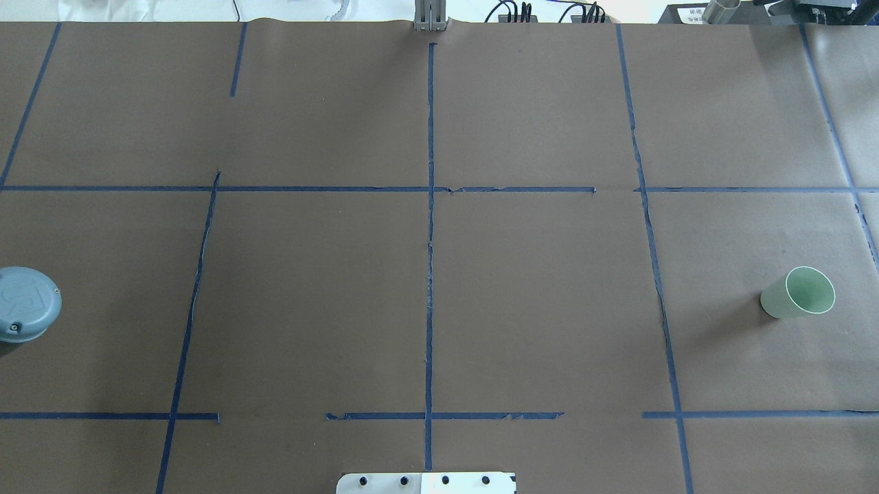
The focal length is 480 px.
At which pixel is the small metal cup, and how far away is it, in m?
(717, 12), 1.076 m
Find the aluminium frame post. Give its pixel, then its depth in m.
(429, 15), 0.990 m
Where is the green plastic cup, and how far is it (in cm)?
(803, 290), 79.6 cm
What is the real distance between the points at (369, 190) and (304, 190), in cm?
12.1
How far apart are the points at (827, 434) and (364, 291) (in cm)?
77.5
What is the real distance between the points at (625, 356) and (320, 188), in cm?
61.2
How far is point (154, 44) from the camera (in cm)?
102.0
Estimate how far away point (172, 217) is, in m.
0.869
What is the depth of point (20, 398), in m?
0.759
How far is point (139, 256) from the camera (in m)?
0.848
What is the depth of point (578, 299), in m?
0.824
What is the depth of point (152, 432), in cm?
74.0
